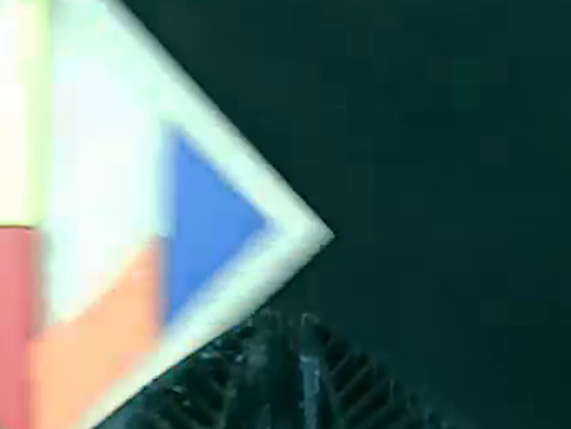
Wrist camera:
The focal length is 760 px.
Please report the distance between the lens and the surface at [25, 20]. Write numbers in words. Twenty-four centimetres.
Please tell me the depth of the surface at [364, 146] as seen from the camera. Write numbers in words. Twenty-five centimetres.
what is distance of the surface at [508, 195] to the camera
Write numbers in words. Twenty-five centimetres.
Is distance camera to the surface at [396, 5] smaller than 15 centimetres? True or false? False.
